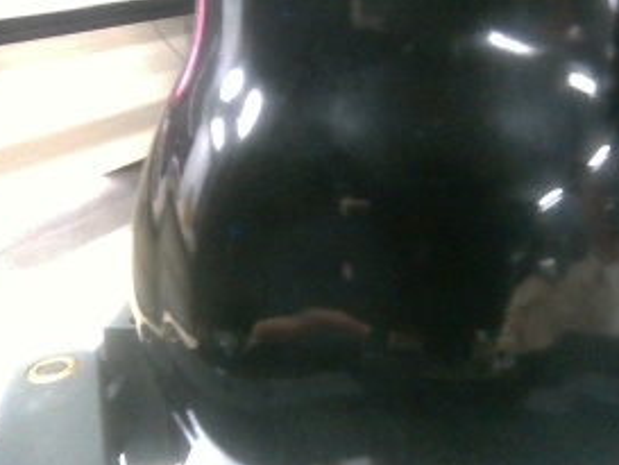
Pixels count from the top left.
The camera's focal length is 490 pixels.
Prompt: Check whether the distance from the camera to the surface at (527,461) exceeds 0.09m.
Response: No

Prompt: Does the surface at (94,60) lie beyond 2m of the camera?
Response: No

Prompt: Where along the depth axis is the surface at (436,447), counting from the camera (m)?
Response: 0.06m

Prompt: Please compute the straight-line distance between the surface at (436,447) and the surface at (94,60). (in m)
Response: 1.51m

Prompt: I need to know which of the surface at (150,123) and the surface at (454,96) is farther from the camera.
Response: The surface at (150,123)

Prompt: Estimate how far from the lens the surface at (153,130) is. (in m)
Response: 1.57m

